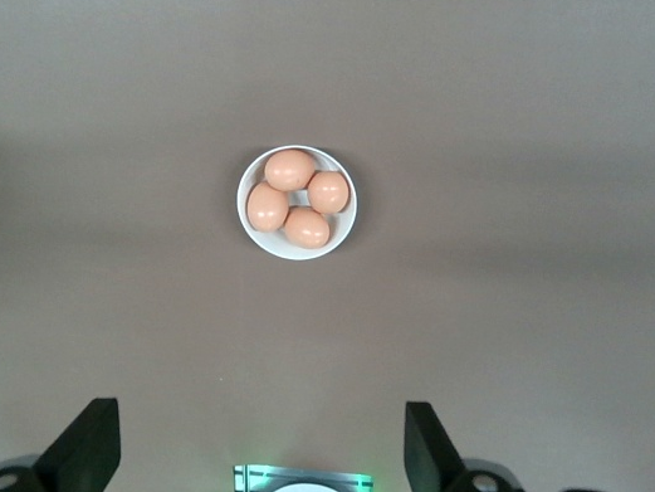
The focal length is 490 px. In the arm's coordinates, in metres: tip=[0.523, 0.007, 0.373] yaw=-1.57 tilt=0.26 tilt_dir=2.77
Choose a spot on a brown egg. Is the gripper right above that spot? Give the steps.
Brown egg: pixel (288, 169)
Going straight down, the gripper lands at: (317, 173)
Error right in the picture ≈ -0.028 m
Error up in the picture ≈ 0.008 m
Picture right, in the arm's axes = (cos(yaw), sin(yaw)) = (cos(-1.57), sin(-1.57)) = (0.001, -1.000)
Picture up, in the arm's axes = (-sin(yaw), cos(yaw)) = (1.000, 0.001)
Move = error right × picture right + error up × picture up = -0.028 × (0.001, -1.000) + 0.008 × (1.000, 0.001) = (0.008, 0.028) m
Goal = tip + move = (0.523, 0.007) + (0.008, 0.028) = (0.531, 0.035) m
Length of the move = √(0.008² + 0.028²) = 0.029 m
Lined up (within 0.02 m)? 0.029 ≥ 0.02, so no
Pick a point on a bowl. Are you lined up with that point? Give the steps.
Bowl: pixel (274, 242)
Going straight down, the gripper lands at: (317, 173)
Error right in the picture ≈ -0.045 m
Error up in the picture ≈ -0.073 m
Picture right, in the arm's axes = (cos(yaw), sin(yaw)) = (cos(-1.57), sin(-1.57)) = (0.001, -1.000)
Picture up, in the arm's axes = (-sin(yaw), cos(yaw)) = (1.000, 0.001)
Move = error right × picture right + error up × picture up = -0.045 × (0.001, -1.000) + (-0.073) × (1.000, 0.001) = (-0.073, 0.045) m
Goal = tip + move = (0.523, 0.007) + (-0.073, 0.045) = (0.450, 0.052) m
Length of the move = √((-0.073)² + 0.045²) = 0.086 m
Lined up (within 0.02 m)? 0.086 ≥ 0.02, so no
